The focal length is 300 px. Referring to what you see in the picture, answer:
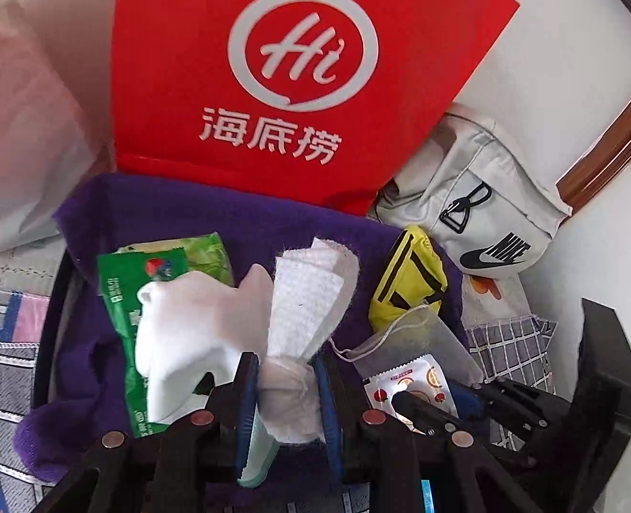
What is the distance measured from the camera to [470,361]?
216 millimetres

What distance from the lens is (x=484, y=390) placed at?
180 millimetres

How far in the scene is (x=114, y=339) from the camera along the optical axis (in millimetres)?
147

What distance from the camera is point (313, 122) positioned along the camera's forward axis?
0.183m

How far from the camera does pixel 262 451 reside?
0.354 feet

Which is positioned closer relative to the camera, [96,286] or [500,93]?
[96,286]

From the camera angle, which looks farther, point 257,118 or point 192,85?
point 257,118

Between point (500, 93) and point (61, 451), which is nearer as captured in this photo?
point (61, 451)

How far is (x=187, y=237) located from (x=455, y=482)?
0.199 m

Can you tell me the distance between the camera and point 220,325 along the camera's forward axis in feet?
0.415

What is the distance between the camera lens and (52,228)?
15.3 centimetres

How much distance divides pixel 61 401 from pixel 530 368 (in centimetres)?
55.1

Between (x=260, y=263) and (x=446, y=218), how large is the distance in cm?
19.4

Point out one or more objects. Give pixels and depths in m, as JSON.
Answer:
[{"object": "sachet", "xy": [411, 381], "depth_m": 0.188}, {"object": "red paper bag", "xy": [291, 64], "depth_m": 0.146}, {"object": "green packet", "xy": [133, 290], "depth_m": 0.143}, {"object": "white waffle cloth", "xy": [310, 299], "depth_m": 0.123}, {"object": "white glove", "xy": [181, 333], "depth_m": 0.120}, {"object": "purple towel", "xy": [214, 223], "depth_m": 0.214}]

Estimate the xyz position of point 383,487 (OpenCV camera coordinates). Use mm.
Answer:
(16, 48, 47)

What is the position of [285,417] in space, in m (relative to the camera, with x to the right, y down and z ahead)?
(-0.010, 0.061, 0.101)

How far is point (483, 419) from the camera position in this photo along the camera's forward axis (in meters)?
0.174

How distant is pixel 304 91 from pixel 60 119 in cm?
16.3
